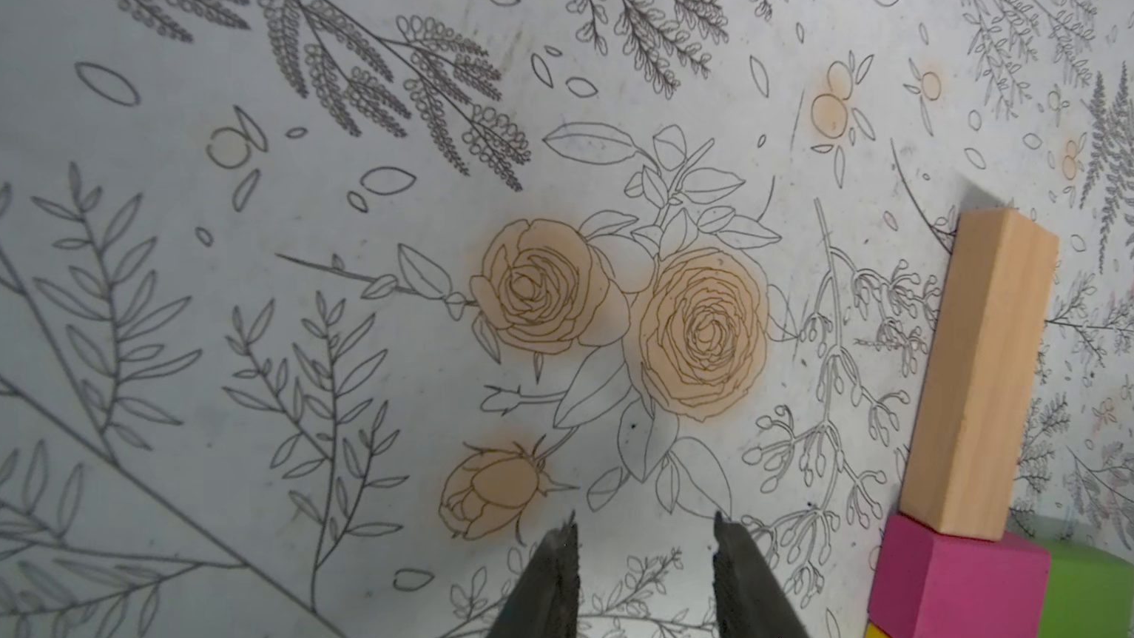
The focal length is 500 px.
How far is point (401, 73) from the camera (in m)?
0.090
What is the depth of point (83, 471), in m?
0.074
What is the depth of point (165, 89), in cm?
7.7
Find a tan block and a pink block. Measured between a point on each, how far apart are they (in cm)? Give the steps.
Tan block: pixel (967, 438), depth ≈ 13.8 cm
Pink block: pixel (957, 592), depth ≈ 13.8 cm
Offset across the image ≈ 4.0 cm
Depth offset = 13.8 - 13.8 = 0.0 cm
Distance = √(offset across the image² + depth offset²) = √(4.0² + 0.0²) = 4.0 cm
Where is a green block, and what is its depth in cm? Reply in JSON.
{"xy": [1085, 620], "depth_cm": 16.9}
